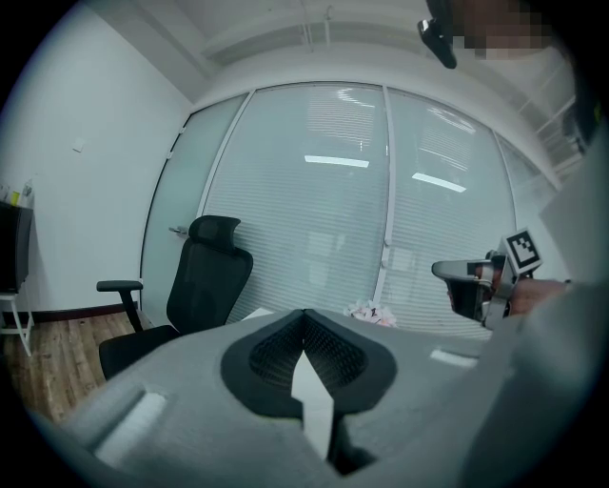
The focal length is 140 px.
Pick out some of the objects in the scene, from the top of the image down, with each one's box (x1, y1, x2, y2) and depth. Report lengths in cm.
- black office chair: [97, 215, 253, 379], 61.1 cm
- white crumpled floral item: [344, 300, 397, 327], 36.9 cm

